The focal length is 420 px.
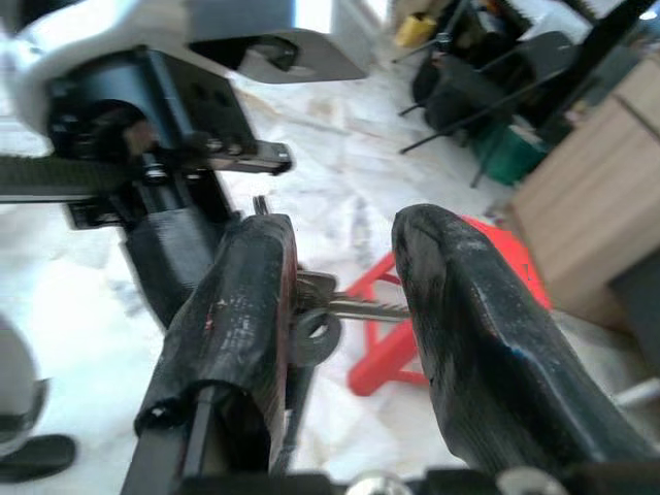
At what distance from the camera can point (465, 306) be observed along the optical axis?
0.063 metres

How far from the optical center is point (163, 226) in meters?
0.108

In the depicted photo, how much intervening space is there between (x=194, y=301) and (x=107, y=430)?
895 mm

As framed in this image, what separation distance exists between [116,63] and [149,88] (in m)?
0.011

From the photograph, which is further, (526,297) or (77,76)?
(77,76)

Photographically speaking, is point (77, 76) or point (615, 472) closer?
point (615, 472)

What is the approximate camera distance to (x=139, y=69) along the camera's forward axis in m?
0.104

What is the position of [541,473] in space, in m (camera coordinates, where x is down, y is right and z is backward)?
(0.035, 0.032, -0.062)

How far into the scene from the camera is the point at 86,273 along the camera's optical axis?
0.949m

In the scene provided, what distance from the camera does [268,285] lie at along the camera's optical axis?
66 mm

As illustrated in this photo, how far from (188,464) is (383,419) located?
40.90 inches

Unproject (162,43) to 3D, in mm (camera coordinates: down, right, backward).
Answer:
(-52, -44, -106)

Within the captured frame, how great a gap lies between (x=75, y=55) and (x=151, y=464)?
97mm

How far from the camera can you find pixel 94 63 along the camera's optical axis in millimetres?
104

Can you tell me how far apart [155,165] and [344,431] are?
957mm

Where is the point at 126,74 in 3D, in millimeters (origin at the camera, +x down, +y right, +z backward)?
(-43, -53, -105)

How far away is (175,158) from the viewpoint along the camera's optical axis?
4.46 inches

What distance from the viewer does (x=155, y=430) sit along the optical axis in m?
0.067

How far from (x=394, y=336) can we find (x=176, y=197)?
2.785 feet

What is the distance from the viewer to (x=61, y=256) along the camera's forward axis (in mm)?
953
